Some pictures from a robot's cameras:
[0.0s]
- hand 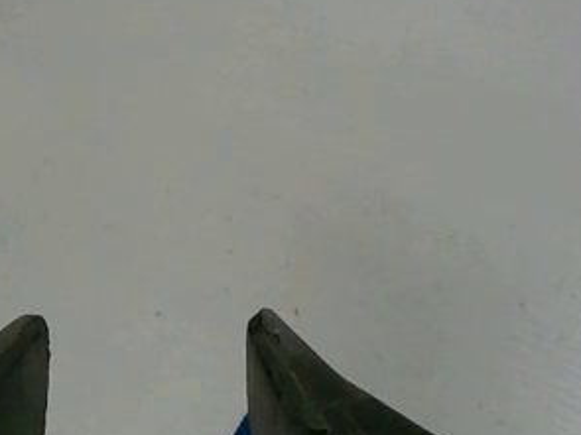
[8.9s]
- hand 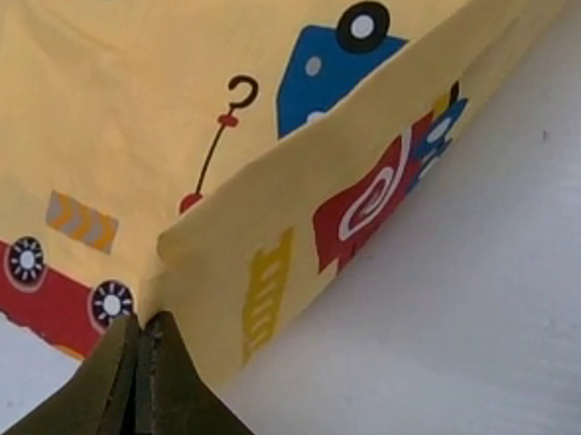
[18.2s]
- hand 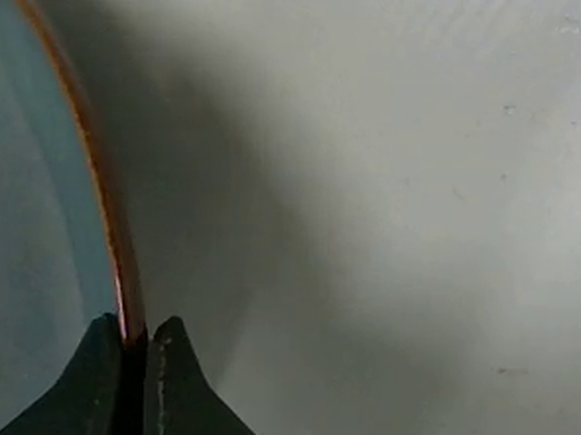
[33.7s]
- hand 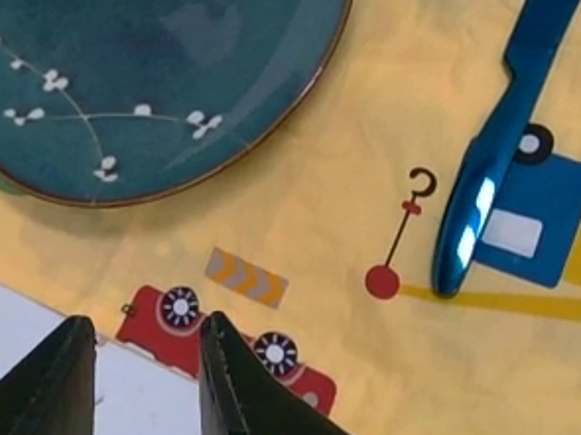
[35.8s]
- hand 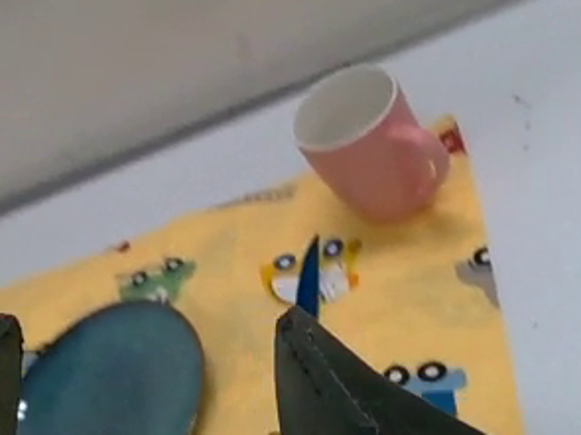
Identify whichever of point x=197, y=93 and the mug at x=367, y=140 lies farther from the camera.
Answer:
point x=197, y=93
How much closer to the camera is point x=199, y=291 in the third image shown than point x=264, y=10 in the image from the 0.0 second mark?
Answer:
27.0 centimetres
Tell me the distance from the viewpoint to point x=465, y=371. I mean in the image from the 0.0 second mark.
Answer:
34.2 centimetres
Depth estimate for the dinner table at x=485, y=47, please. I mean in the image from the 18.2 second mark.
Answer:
14.0 centimetres
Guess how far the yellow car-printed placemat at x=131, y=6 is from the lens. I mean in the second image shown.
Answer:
29.4 centimetres
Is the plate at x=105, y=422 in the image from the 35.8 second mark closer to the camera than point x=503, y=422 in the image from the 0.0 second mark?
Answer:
no
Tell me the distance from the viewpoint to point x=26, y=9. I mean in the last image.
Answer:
75.5 centimetres
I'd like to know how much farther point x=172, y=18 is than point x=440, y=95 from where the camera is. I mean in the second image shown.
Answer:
8.6 centimetres
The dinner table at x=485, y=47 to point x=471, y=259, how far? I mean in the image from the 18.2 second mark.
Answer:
3.9 centimetres
